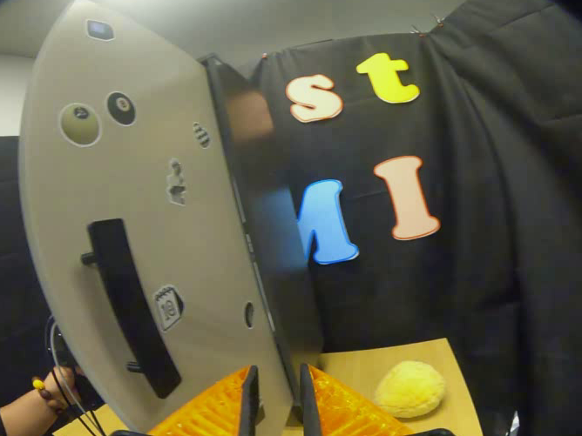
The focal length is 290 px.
Q1. i need the depth for the wooden table at (345,367)
Roughly is fine. Reply in plain English.
A1. Looks like 0.73 meters.

Q2. Does the camera see the fuzzy yellow ball at (409,389) from a shorter distance than point (301,139)? (yes/no)
A2. Yes.

Q3. How far does point (362,286) lie from the point of view of this shot? Roughly is fine. Reply in plain English.
A3. Point (362,286) sits about 0.91 meters away.

Q4. checking depth order, point (294,354) or point (319,325) nearer the camera? Reply in plain English.
A4. Point (294,354) is closer.

Q5. I want to know how far point (429,168) is from the camera. Roughly is fine. Reply in plain English.
A5. It's roughly 0.89 meters from the lens.

Q6. Need the farther of point (231,137) and point (206,305) from the camera. Reply in plain English.
A6. Point (231,137), by depth.

Q7. How far is the fuzzy yellow ball at (409,389) from the wooden table at (345,367)? Roughly is fine. Reply in plain English.
A7. Around 0.34 meters, point to point.

Q8. Distance of point (301,139) relative to point (294,354)? Roughly is fine. Reply in plain English.
A8. Best guess: 0.84 meters.

